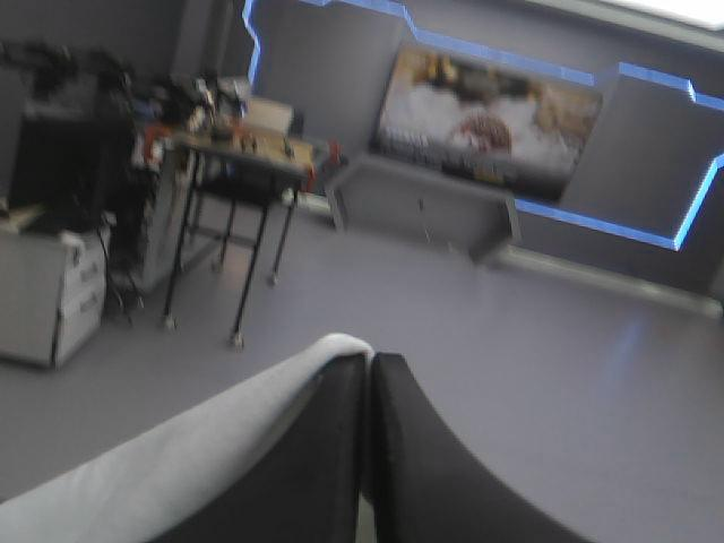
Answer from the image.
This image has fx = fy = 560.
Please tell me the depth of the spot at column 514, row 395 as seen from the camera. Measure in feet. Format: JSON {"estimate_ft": 9.4}
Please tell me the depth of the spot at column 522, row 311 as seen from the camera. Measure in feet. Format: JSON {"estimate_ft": 13.9}
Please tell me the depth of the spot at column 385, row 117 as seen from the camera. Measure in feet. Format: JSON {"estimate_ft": 18.0}
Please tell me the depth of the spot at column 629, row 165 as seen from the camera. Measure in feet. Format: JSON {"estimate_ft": 17.8}
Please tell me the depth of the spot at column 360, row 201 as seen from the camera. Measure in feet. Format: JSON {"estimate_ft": 18.3}
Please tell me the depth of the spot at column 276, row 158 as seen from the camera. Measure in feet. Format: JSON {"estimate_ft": 8.5}
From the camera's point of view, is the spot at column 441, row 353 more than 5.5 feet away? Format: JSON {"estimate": true}
